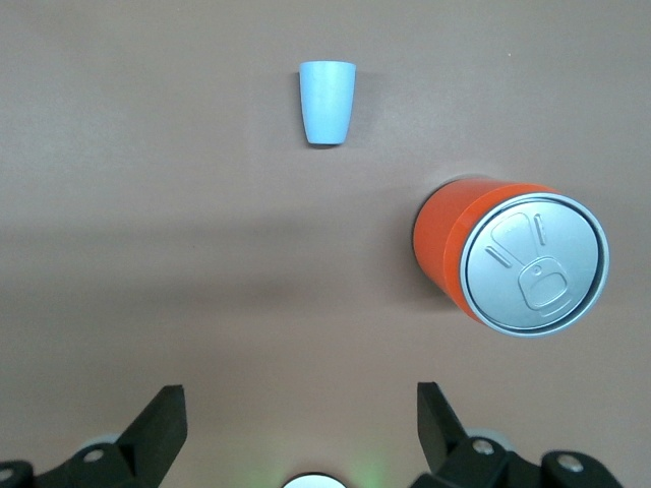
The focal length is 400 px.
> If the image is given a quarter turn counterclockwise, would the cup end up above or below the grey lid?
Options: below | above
below
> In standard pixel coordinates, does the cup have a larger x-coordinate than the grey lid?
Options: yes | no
no
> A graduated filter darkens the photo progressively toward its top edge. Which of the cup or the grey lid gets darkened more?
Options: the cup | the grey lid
the cup
